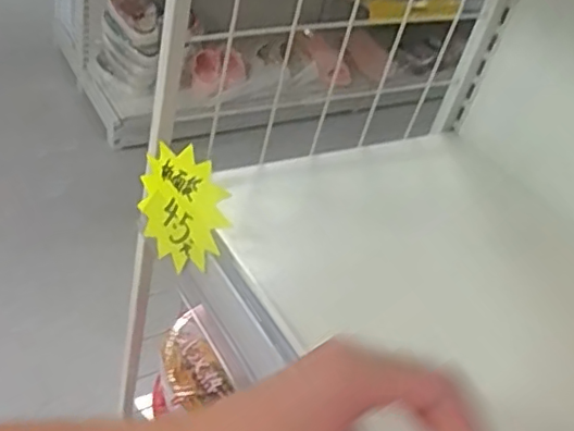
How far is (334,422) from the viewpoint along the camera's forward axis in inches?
10.84

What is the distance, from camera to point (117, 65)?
201.5 centimetres

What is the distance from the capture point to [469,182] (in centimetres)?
59.8

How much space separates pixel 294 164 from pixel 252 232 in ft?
0.331

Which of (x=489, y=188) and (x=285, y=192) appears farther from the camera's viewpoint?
(x=489, y=188)

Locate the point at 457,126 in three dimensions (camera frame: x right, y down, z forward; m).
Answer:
(0.164, -0.087, 0.677)

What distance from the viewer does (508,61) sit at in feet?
2.029

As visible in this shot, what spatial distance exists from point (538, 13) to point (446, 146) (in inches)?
5.19

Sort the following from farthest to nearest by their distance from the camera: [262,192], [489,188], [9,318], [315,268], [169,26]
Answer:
[9,318] > [489,188] > [262,192] > [315,268] > [169,26]

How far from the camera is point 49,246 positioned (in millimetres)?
1630

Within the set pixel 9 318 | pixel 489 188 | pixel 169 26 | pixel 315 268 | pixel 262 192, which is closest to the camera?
pixel 169 26

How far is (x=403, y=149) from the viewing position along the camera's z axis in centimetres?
61.2

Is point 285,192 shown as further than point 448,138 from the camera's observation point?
No

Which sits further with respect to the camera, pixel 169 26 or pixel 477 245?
pixel 477 245

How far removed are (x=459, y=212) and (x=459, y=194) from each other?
0.080 feet

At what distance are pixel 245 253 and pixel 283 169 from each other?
0.118 meters

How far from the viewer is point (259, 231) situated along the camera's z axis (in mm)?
491

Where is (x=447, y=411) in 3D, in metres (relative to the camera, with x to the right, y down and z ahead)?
(0.063, 0.079, 0.279)

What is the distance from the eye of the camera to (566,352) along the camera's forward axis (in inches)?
19.11

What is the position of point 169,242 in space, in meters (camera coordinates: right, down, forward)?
(-0.088, 0.020, 0.477)

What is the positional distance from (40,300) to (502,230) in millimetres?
1344

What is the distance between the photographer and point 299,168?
1.846ft

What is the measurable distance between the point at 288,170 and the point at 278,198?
37 mm
